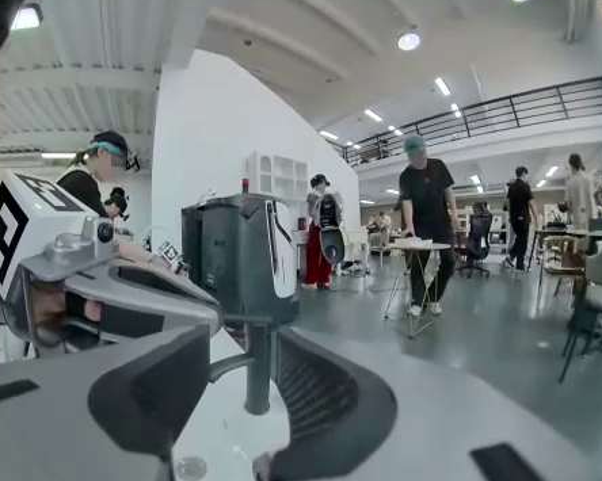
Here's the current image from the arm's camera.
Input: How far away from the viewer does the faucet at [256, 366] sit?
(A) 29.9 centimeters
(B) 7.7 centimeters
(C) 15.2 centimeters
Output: (A)
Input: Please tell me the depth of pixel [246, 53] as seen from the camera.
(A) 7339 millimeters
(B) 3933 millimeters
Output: (B)
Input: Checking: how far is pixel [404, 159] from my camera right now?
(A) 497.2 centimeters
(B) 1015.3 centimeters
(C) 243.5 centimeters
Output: (A)
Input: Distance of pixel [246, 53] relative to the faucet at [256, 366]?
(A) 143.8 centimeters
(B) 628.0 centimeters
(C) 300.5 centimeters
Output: (B)
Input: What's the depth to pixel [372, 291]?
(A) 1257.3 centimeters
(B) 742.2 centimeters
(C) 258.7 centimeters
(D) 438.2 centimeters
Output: (C)
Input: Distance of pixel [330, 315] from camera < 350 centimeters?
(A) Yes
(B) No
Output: (A)
